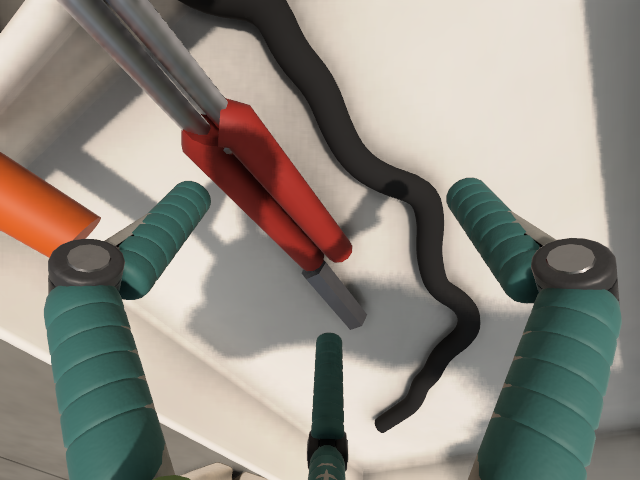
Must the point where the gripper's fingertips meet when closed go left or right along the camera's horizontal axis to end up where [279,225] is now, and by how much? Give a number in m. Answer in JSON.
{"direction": "left", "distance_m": 0.024}

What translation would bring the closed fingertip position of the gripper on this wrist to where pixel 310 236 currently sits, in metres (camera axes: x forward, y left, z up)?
(0.039, 0.009, 0.008)

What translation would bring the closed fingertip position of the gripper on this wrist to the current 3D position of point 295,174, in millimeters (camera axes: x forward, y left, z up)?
(6, 14, 35)

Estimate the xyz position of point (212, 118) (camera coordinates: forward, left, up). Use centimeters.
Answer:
(10.7, 3.8, 4.3)

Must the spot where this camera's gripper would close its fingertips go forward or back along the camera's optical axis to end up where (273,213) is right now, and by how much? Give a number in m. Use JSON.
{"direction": "forward", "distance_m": 0.020}

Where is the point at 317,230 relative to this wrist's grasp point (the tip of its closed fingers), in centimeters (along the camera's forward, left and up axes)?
(3.2, 0.5, 1.1)

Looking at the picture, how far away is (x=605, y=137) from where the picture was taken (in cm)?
15.6

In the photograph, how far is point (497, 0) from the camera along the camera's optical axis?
0.126 m

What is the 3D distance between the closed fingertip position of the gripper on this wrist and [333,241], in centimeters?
4.5

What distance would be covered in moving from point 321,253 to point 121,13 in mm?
146

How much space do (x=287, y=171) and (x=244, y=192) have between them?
0.021 m

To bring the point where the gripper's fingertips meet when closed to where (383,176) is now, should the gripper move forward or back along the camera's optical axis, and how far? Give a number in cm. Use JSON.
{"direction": "forward", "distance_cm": 2.9}

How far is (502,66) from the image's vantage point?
0.460 ft

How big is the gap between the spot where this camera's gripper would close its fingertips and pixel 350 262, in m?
0.087

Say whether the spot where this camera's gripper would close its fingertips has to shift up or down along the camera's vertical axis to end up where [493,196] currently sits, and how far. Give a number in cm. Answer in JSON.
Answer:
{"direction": "up", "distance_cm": 2.0}

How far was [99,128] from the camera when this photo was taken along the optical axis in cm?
16.7

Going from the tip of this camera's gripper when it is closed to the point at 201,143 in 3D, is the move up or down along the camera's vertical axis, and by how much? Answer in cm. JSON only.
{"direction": "up", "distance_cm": 4.1}

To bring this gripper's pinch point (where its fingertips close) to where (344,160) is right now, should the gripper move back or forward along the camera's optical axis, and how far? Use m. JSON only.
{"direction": "forward", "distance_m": 0.025}

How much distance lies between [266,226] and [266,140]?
0.049 meters

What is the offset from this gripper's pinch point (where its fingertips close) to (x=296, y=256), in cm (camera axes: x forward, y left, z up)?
(5.2, 1.7, -0.4)
